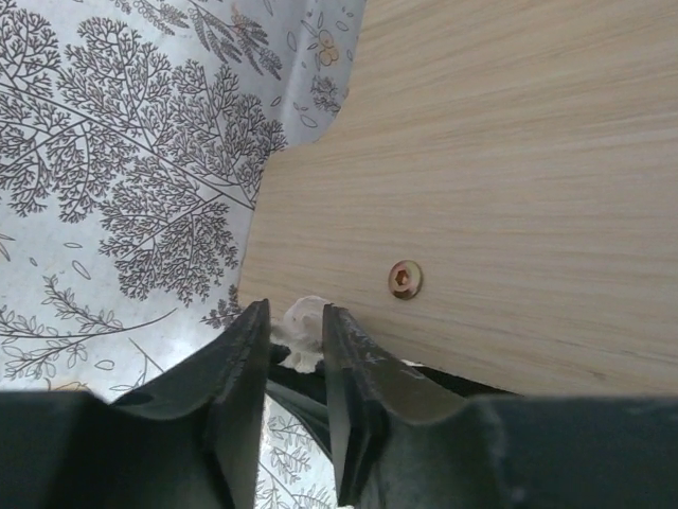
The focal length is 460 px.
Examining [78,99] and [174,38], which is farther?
[174,38]

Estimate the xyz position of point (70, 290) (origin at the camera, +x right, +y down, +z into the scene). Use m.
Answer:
(-0.101, 0.013, 0.163)

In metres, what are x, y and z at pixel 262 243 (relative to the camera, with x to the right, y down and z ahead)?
(-0.033, -0.005, 0.195)

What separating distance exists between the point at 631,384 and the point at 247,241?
159 millimetres

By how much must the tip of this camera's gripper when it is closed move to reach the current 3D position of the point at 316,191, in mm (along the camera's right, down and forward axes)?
(5, -44, 20)

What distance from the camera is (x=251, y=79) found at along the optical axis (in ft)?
0.685

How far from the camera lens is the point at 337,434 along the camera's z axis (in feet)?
0.369

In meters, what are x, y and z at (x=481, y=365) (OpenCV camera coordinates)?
(0.033, 0.026, 0.108)

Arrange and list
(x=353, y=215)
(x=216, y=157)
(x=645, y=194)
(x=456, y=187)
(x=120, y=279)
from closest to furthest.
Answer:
(x=645, y=194)
(x=456, y=187)
(x=353, y=215)
(x=120, y=279)
(x=216, y=157)

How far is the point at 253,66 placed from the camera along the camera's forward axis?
209 millimetres

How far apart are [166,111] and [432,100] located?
0.110 meters

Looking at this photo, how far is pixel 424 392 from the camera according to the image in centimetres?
7.8

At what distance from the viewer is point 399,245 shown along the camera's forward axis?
0.434ft

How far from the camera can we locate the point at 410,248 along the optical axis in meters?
0.129

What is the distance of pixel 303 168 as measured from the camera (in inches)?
7.09

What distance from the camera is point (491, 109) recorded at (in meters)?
0.121

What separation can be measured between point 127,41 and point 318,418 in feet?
0.528

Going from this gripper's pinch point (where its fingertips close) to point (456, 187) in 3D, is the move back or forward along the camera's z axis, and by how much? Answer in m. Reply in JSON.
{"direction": "back", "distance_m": 0.026}

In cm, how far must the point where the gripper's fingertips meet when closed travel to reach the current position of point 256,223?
6.9

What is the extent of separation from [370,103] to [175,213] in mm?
92

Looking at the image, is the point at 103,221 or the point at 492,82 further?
the point at 103,221

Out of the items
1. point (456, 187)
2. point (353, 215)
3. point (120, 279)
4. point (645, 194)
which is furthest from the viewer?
point (120, 279)

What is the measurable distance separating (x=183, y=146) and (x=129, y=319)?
75 millimetres

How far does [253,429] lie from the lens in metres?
0.111

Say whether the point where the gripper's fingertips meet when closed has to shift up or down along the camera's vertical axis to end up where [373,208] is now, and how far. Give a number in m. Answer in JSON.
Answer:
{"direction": "up", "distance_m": 0.035}

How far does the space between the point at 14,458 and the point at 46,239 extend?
0.506 feet

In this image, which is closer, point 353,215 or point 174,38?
point 353,215
